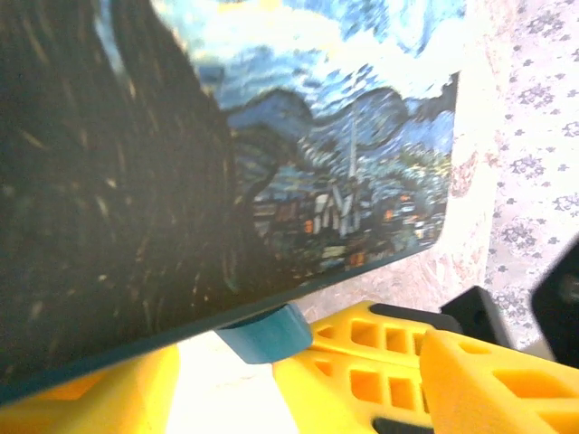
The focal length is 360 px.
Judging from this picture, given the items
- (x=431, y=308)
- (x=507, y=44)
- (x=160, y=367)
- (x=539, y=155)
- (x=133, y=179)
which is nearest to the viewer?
(x=133, y=179)

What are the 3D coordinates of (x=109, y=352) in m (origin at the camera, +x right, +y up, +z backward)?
(-0.025, -0.018, -0.048)

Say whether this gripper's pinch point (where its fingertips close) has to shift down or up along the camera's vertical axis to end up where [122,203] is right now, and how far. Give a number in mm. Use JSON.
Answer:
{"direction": "up", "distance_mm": 37}

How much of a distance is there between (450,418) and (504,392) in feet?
0.070

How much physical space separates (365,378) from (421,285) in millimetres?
240

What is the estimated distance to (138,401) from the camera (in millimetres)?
72

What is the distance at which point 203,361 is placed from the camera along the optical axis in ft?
0.485

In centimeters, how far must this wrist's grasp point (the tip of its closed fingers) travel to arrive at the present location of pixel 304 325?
2.1

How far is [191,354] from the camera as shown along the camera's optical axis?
143 millimetres

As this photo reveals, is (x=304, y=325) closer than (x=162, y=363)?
No

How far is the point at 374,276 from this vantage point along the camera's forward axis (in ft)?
0.857

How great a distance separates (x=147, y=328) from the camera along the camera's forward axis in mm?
50

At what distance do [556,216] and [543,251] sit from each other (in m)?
0.060

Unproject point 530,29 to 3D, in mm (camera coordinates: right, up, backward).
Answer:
(396, 315, -587)

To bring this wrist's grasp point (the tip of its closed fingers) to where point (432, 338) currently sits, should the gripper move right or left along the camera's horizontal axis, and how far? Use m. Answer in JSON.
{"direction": "right", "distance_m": 0.033}

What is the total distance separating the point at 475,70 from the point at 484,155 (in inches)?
4.71

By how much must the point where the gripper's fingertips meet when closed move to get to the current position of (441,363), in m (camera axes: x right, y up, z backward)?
(0.033, 0.001, 0.012)

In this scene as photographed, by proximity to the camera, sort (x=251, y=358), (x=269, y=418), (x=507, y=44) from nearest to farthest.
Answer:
(x=251, y=358), (x=269, y=418), (x=507, y=44)

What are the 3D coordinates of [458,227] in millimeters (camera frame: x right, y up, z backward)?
(192, -11, -412)

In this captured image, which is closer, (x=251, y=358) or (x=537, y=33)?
(x=251, y=358)

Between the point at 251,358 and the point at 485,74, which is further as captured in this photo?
the point at 485,74

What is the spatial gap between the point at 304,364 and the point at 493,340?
8.3 cm

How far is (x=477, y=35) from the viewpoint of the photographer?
1.287 feet

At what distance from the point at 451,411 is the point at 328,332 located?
5.8cm

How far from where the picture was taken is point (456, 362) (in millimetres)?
74

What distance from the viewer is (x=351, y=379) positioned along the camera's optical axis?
0.394 feet

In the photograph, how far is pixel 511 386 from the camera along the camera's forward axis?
0.231 ft
